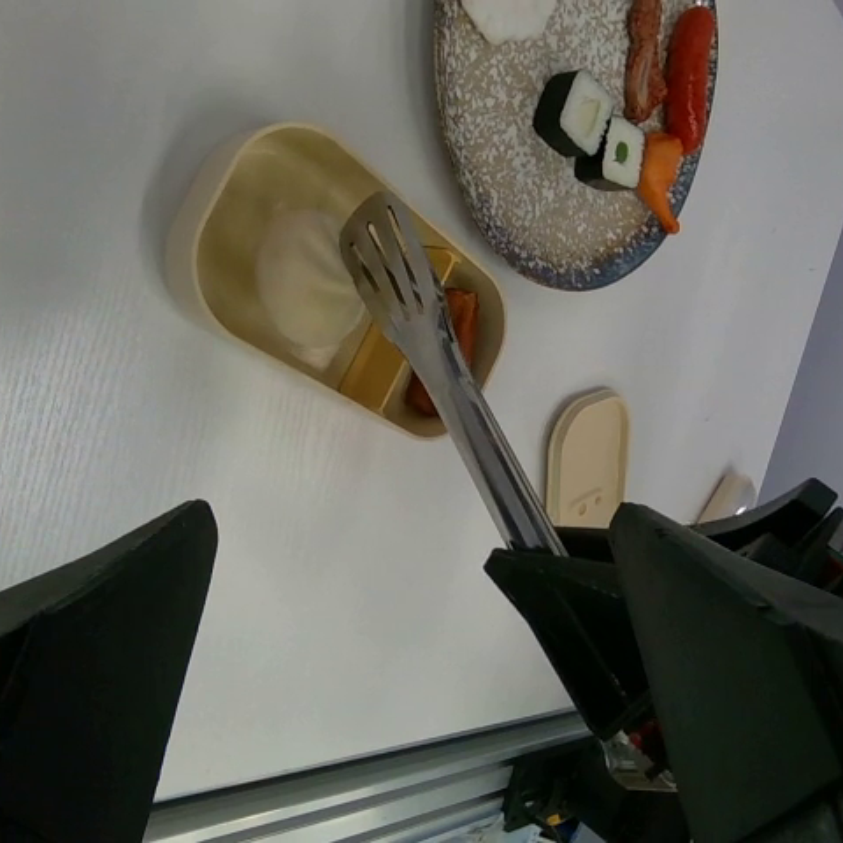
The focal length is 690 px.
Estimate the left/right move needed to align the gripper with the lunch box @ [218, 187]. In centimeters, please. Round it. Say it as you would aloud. Eight centimetres left
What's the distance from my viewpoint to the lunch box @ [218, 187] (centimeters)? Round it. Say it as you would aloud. Twenty-seven centimetres
